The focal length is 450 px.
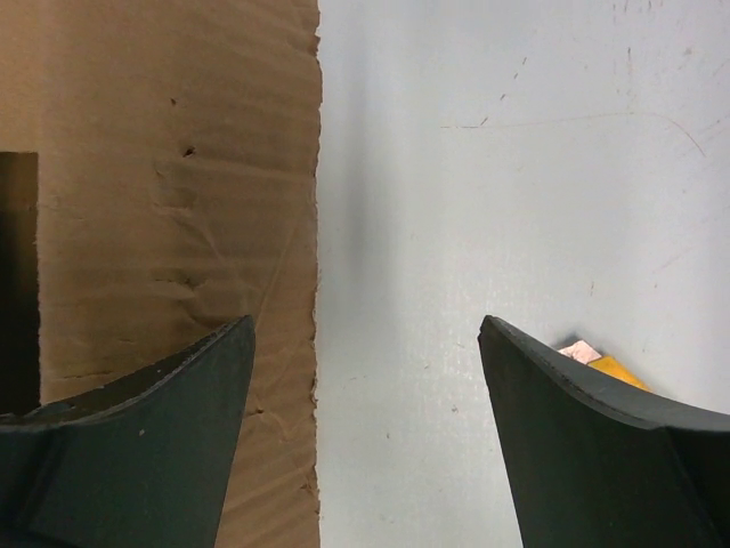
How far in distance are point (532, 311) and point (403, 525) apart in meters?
0.168

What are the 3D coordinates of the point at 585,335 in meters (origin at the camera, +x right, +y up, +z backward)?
(0.144, -0.044, -0.292)

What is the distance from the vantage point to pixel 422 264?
298 millimetres

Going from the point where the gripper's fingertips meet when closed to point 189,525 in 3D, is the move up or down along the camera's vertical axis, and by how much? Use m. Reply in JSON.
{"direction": "down", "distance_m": 0.040}

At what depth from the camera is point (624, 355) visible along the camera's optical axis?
29.1cm

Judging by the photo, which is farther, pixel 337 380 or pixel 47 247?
pixel 337 380

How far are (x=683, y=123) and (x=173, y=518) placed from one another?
0.348 m

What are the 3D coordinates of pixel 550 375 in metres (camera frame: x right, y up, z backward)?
(0.039, -0.022, -0.094)

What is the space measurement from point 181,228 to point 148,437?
0.065 metres

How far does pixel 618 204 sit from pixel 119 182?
11.34 inches

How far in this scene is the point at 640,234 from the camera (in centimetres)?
29.1

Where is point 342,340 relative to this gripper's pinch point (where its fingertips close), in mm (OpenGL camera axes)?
(-14, -31, -152)

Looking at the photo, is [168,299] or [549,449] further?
[168,299]

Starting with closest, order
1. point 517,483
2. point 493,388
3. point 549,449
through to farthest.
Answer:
point 549,449 → point 517,483 → point 493,388

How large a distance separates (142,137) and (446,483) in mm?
277

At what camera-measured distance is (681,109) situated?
0.954ft

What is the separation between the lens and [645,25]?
0.959 ft

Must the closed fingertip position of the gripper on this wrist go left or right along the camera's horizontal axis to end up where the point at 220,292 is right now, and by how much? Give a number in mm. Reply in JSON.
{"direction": "left", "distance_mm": 43}

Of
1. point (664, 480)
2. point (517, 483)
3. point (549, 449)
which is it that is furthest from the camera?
point (517, 483)

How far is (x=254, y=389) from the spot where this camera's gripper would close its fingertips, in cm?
4.3

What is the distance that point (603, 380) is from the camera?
9.1cm

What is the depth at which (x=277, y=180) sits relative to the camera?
0.150 metres

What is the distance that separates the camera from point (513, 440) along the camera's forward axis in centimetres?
11.6

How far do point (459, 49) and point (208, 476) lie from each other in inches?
11.38

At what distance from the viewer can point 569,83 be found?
29.4cm

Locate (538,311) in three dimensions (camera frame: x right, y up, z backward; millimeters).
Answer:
(113, -28, -294)

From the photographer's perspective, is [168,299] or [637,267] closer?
[168,299]
